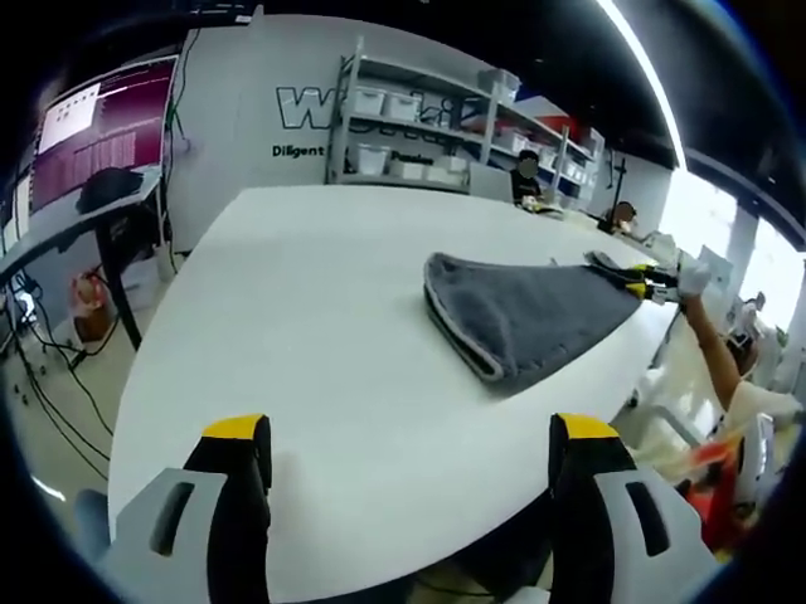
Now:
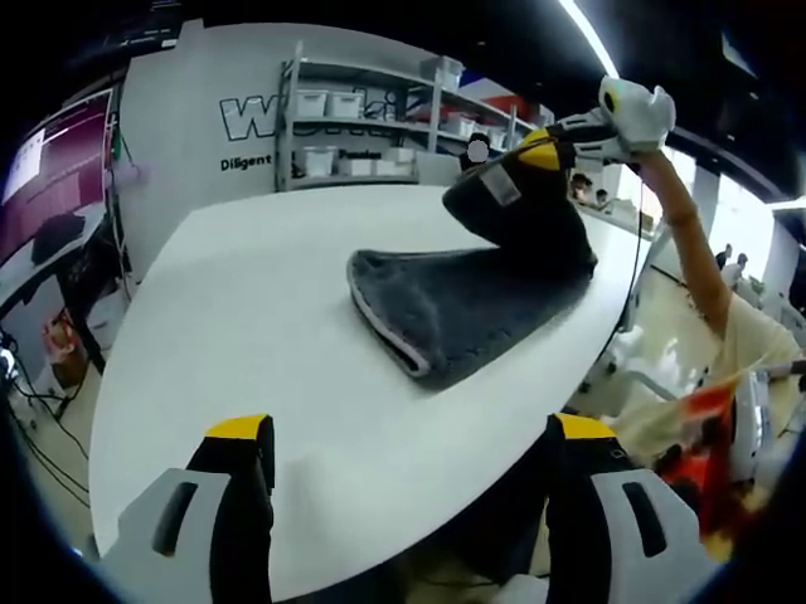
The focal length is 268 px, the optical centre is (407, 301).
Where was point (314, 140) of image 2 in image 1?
[368, 138]
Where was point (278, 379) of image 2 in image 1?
[348, 367]
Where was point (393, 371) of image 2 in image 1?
[465, 373]
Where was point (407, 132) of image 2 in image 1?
[460, 142]
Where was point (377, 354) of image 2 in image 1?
[447, 354]
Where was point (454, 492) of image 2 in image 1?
[517, 493]
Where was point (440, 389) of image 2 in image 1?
[507, 395]
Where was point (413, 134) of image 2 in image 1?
[466, 144]
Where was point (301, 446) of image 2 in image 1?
[373, 437]
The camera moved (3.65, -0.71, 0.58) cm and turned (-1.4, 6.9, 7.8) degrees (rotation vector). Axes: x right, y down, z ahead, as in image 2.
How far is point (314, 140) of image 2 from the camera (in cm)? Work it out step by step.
Match in image 1: (368, 138)
Lens distortion: too large to triangulate
Estimated depth ≈ 229.3 cm
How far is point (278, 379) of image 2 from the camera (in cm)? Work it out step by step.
Match in image 1: (348, 367)
Lens distortion: too large to triangulate
Estimated depth ≈ 17.4 cm
